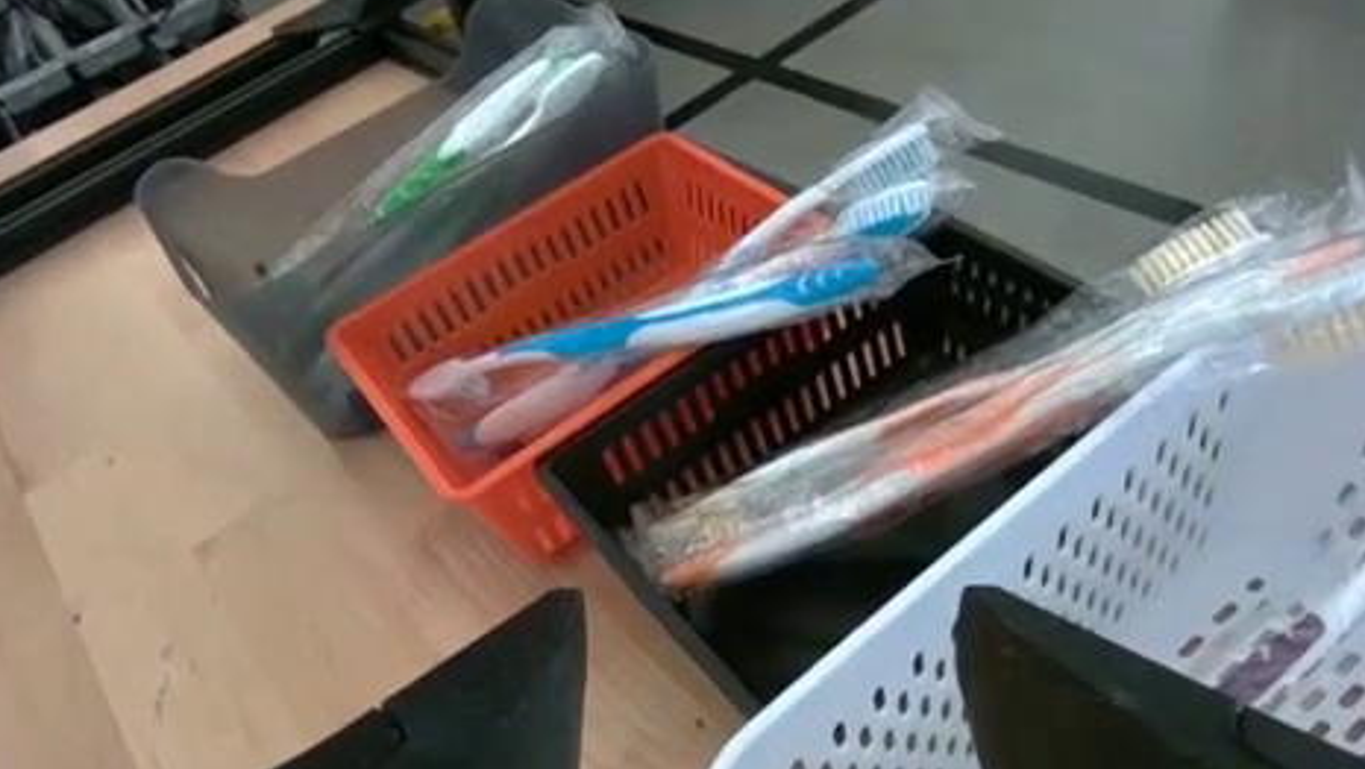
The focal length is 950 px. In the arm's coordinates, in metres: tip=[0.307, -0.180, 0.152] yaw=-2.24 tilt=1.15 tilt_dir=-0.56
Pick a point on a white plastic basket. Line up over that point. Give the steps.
White plastic basket: at (1222, 497)
Spot straight below the gripper: below the image
Error right in the image: about 0.104 m
Error up in the image: about 0.102 m
Image right, in the arm's axes = (cos(yaw), sin(yaw)) = (cos(-2.24), sin(-2.24)) = (-0.620, -0.784)
Image up, in the arm's axes = (-sin(yaw), cos(yaw)) = (0.784, -0.620)
Move = error right * image right + error up * image up = 0.104 * (-0.620, -0.784) + 0.102 * (0.784, -0.620) = (0.015, -0.145) m
Target = tip + move = (0.307, -0.180) + (0.015, -0.145) = (0.322, -0.325) m
Distance to move = sqrt(0.015^2 + (-0.145)^2) = 0.146 m
Lined up to begin with (within 0.02 m)? 0.146 >= 0.02, so no
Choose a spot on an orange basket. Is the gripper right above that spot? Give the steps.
Orange basket: at (617, 239)
Spot straight below the gripper: below the image
Error right in the image: about -0.061 m
Error up in the image: about 0.264 m
Image right, in the arm's axes = (cos(yaw), sin(yaw)) = (cos(-2.24), sin(-2.24)) = (-0.620, -0.784)
Image up, in the arm's axes = (-sin(yaw), cos(yaw)) = (0.784, -0.620)
Move = error right * image right + error up * image up = -0.061 * (-0.620, -0.784) + 0.264 * (0.784, -0.620) = (0.245, -0.116) m
Target = tip + move = (0.307, -0.180) + (0.245, -0.116) = (0.552, -0.296) m
Distance to move = sqrt(0.245^2 + (-0.116)^2) = 0.271 m
Lined up (within 0.02 m)? 0.271 >= 0.02, so no
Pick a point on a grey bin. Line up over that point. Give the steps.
Grey bin: at (233, 221)
Spot straight below the gripper: below the image
Error right in the image: about -0.222 m
Error up in the image: about 0.290 m
Image right, in the arm's axes = (cos(yaw), sin(yaw)) = (cos(-2.24), sin(-2.24)) = (-0.620, -0.784)
Image up, in the arm's axes = (-sin(yaw), cos(yaw)) = (0.784, -0.620)
Move = error right * image right + error up * image up = -0.222 * (-0.620, -0.784) + 0.290 * (0.784, -0.620) = (0.365, -0.006) m
Target = tip + move = (0.307, -0.180) + (0.365, -0.006) = (0.672, -0.186) m
Distance to move = sqrt(0.365^2 + (-0.006)^2) = 0.365 m
Lined up to begin with (within 0.02 m)? 0.365 >= 0.02, so no
